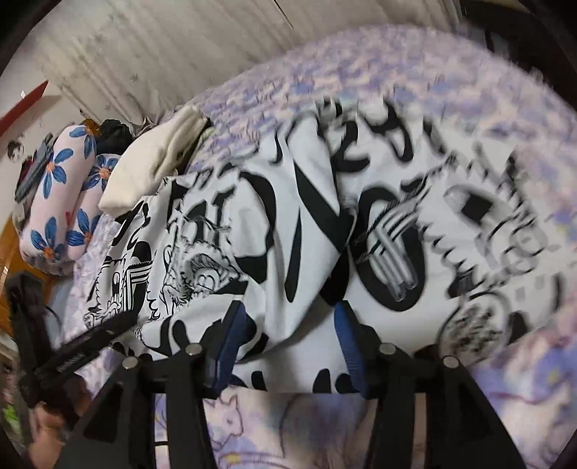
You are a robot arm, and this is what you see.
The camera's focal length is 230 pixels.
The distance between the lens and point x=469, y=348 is 8 centimeters.
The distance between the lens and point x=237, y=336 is 9 centimeters.
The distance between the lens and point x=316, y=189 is 16 centimeters.
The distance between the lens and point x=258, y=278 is 15 centimeters.
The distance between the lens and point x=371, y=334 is 8 centimeters.
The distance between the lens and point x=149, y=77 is 92 centimeters.
